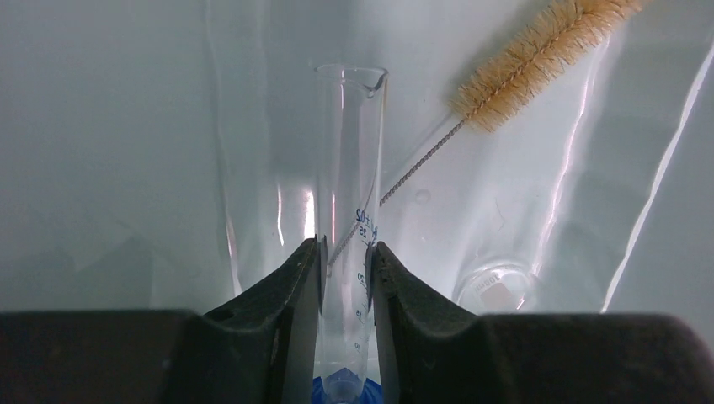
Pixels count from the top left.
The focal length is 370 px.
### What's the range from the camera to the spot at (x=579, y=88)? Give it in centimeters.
Roughly 17 cm.

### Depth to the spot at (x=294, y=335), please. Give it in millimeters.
84 mm.

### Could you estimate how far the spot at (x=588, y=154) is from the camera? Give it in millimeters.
185 mm.

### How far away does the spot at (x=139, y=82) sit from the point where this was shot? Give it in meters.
Approximately 0.15 m.

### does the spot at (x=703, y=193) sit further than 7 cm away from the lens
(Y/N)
Y

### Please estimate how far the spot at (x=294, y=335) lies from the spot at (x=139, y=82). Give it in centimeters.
It comes to 13 cm.

